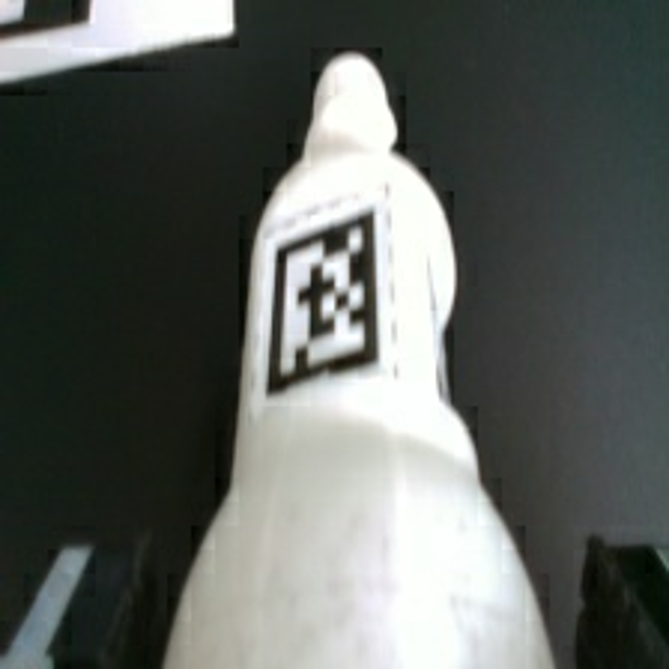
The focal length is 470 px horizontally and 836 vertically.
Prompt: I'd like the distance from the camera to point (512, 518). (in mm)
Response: 114 mm

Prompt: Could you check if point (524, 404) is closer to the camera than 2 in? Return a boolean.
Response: False

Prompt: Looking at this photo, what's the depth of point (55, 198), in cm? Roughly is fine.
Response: 14 cm

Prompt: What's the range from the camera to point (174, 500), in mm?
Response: 117 mm

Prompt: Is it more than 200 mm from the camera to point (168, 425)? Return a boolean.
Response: False

